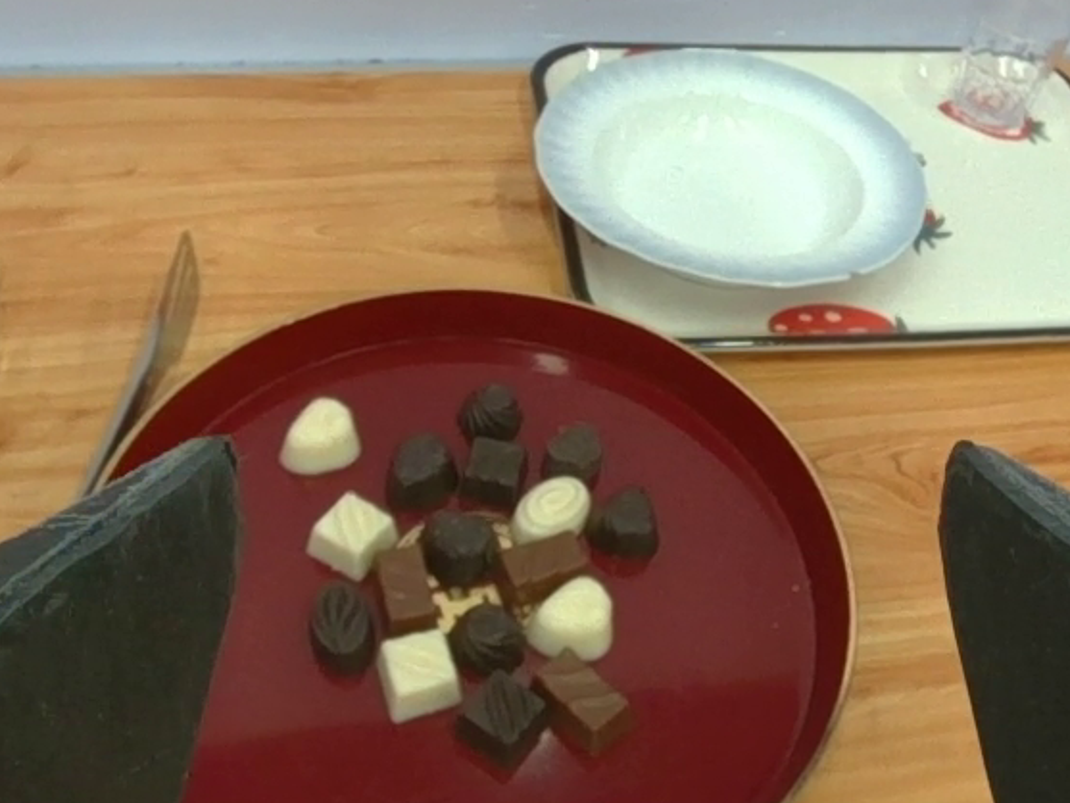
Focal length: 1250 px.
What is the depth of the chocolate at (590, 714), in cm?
45.2
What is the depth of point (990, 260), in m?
0.693
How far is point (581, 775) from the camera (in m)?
0.451
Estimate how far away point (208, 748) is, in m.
0.444
